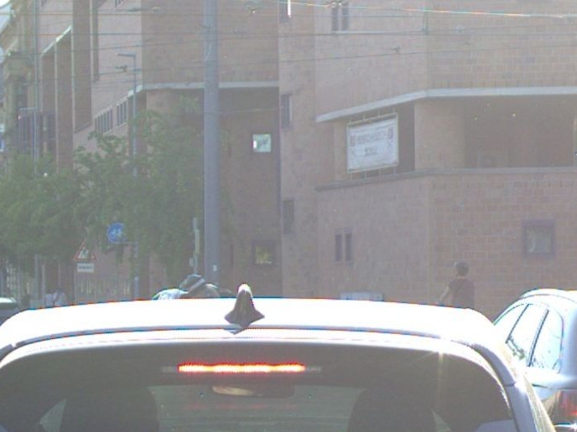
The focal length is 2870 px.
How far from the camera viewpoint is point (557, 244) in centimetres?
7478

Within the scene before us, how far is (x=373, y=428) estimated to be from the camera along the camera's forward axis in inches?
222

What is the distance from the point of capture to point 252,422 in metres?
5.68

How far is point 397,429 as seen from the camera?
18.5 feet

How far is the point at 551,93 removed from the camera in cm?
7630

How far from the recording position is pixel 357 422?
5.67 m

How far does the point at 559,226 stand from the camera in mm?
75370

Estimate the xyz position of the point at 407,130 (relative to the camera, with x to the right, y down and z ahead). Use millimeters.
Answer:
(3282, -2361, 79700)

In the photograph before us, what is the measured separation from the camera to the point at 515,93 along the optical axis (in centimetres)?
7589

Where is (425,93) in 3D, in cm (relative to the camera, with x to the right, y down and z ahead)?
(370, -328, 7760)

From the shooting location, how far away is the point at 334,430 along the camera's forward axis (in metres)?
5.66
